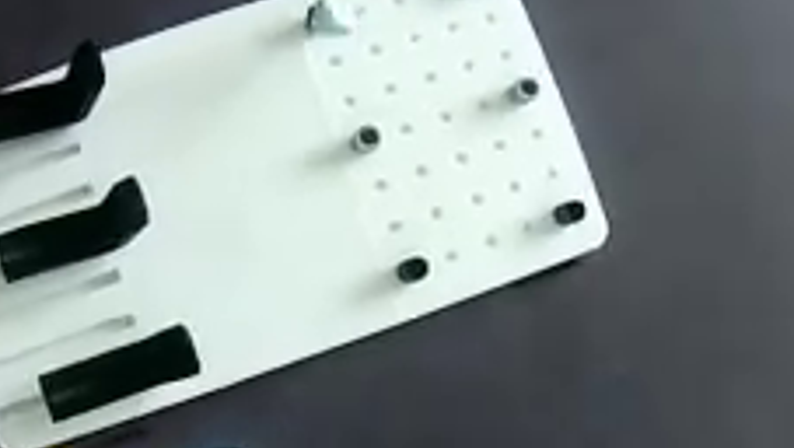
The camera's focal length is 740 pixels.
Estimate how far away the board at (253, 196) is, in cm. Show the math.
Physical span ≈ 16.0 cm
Edge pixels: (192, 23), (309, 356)
Span in pixels = √((309 − 192)² + (356 − 23)²) = 353 px
Distance = focal length × physical span / span in pixels = 740 × 16.0 / 353 = 33.5 cm
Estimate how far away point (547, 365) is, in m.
0.334
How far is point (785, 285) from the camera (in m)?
0.348
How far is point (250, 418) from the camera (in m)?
0.322
